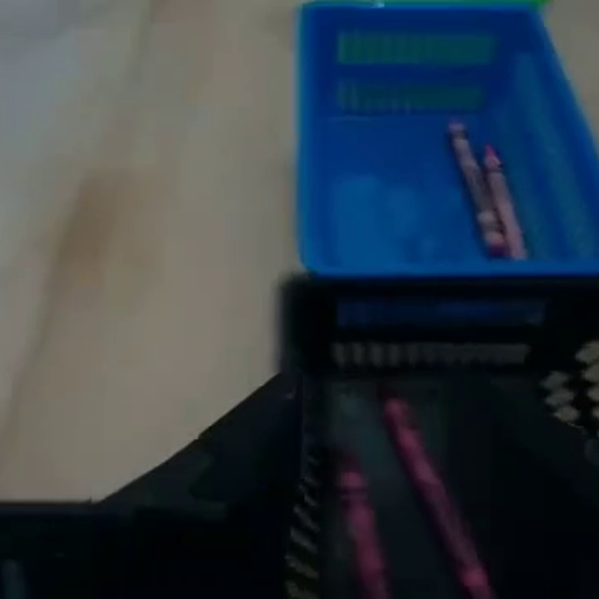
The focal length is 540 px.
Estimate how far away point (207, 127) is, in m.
0.285
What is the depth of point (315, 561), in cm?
17.2
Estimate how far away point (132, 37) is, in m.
0.324
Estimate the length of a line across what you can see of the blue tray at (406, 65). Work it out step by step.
Real size ≈ 11.2 cm
Edges: (300, 139), (591, 139)
Apparent size = 591 − 300 = 291 px
